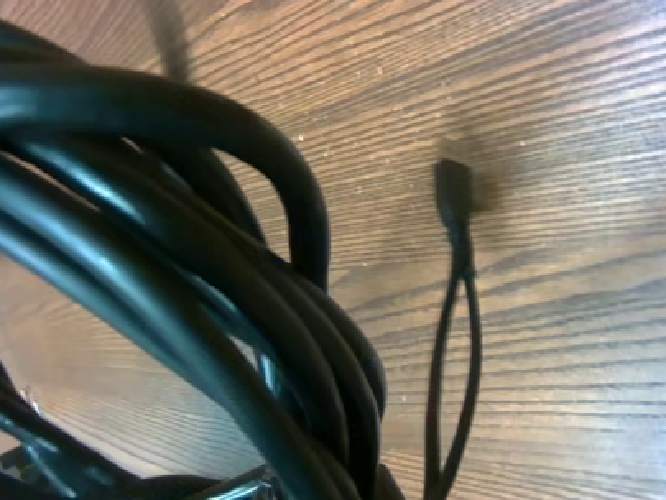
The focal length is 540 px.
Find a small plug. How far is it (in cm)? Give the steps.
Location: (453, 185)
Edges: (452, 158), (460, 274)
Size in pixels = sqrt((460 - 452)^2 + (274 - 158)^2) = 116 px
Real size ≈ 5.6 cm
Depth = focal length * real size / size in pixels = 540 * 5.6 / 116 = 26.1 cm
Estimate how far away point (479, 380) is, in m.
0.279
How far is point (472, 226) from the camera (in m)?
0.253
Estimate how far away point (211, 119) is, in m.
0.069
